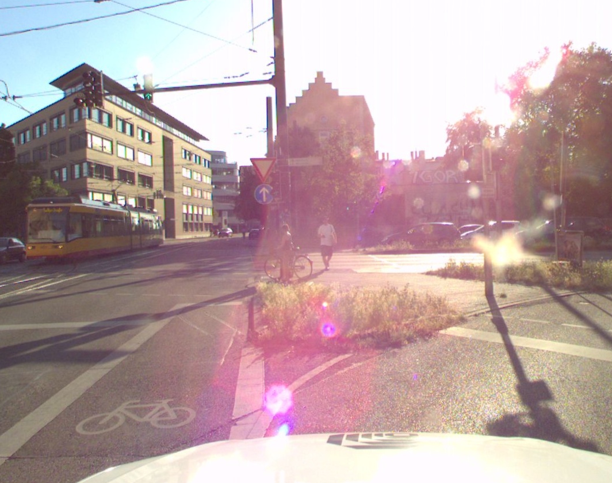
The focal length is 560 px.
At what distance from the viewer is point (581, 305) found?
31.6 ft

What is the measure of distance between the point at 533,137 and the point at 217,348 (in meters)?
38.1

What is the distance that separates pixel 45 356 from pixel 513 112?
64.4 metres

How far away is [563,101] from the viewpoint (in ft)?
184

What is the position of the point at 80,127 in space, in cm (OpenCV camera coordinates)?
(-2687, -1376, 7070)

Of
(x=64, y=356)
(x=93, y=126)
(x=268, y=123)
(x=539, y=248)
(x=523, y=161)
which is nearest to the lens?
(x=64, y=356)

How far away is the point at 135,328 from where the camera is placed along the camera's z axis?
9.20 meters

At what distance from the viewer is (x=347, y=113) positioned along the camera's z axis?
258ft

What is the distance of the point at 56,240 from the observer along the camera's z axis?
94.3 ft

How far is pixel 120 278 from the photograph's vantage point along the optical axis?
18894 millimetres

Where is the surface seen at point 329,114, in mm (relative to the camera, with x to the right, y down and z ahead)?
(3741, -17989, 78903)

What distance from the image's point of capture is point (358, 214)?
42.5m

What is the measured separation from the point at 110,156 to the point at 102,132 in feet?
11.7

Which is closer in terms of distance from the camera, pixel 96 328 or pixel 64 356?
pixel 64 356

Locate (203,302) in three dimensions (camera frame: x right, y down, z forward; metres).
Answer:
(-2.11, 1.26, 12.24)

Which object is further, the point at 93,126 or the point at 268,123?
the point at 93,126

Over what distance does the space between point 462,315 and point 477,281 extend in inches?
209

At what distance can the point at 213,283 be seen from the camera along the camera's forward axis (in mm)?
16196

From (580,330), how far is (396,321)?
8.45 ft

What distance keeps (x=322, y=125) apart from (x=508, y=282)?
224 ft

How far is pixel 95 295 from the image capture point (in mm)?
13880

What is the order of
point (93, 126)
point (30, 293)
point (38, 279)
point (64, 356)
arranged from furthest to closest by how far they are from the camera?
point (93, 126), point (38, 279), point (30, 293), point (64, 356)
